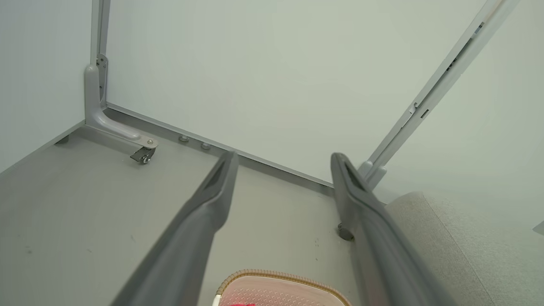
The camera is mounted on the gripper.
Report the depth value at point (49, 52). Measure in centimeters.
46.9 cm

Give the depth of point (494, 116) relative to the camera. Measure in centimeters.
76.5 cm

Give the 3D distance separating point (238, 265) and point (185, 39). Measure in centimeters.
64.5 cm

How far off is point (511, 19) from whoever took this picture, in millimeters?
604 mm

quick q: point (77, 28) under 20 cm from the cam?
no

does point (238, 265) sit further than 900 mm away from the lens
no

